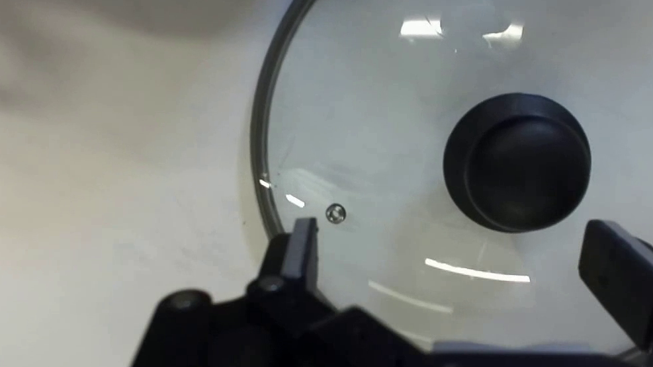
depth order the spot at pixel (x=536, y=366) vs the spot at pixel (x=186, y=8) - farther:
spot at pixel (x=186, y=8)
Distance (the spot at pixel (x=76, y=91), the spot at pixel (x=195, y=229)) (centimetres):
10
closer one (the spot at pixel (x=404, y=19), the spot at pixel (x=106, y=163)):
spot at pixel (x=404, y=19)
camera-nearest of the spot at pixel (x=571, y=100) and the spot at pixel (x=76, y=91):
spot at pixel (x=571, y=100)
camera depth of the spot at pixel (x=195, y=229) (centimetres):
28
dist the spot at pixel (x=536, y=366) to the spot at pixel (x=404, y=19) (centimetres):
18
